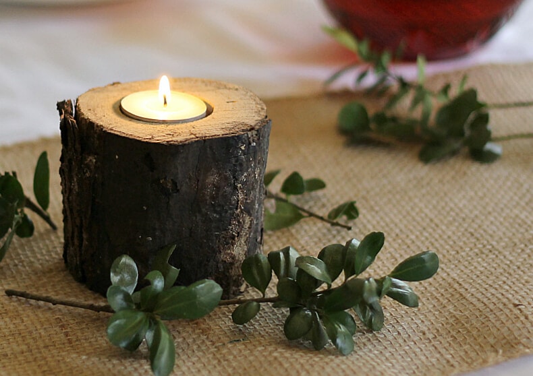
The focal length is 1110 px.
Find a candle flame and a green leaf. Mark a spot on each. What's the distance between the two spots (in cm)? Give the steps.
Candle flame: at (164, 90), depth ≈ 49.4 cm
Green leaf: at (188, 300), depth ≈ 43.9 cm
Offset in the image plane ≈ 8.9 cm
Depth offset = 49.4 − 43.9 = 5.5 cm
Straight-line distance = √(offset in the image plane² + depth offset²) = √(8.9² + 5.5²) = 10.5 cm
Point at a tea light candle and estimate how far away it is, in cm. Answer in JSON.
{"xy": [163, 105], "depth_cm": 49.2}
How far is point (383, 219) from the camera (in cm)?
58.3
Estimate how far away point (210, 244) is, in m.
0.486
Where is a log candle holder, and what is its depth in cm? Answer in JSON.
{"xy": [162, 183], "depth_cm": 46.6}
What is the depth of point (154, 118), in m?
0.479
